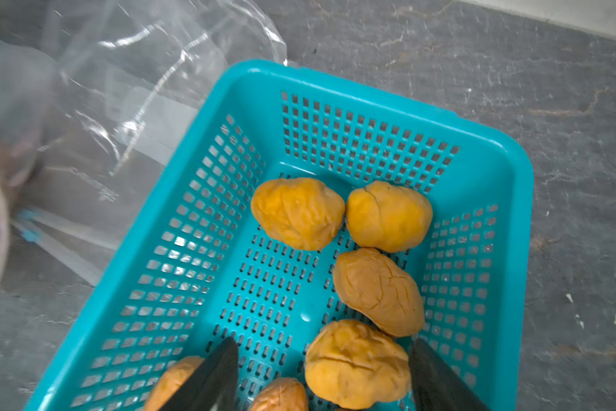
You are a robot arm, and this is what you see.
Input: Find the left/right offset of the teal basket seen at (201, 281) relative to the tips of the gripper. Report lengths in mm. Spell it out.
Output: left one hundred nineteen millimetres
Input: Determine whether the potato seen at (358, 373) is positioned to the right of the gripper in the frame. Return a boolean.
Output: true
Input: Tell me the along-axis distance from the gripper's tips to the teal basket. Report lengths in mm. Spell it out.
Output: one hundred fifteen millimetres
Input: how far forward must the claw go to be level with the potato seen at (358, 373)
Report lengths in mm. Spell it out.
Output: fifty-one millimetres
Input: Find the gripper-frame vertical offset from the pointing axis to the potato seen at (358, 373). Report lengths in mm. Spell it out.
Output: down ninety-eight millimetres
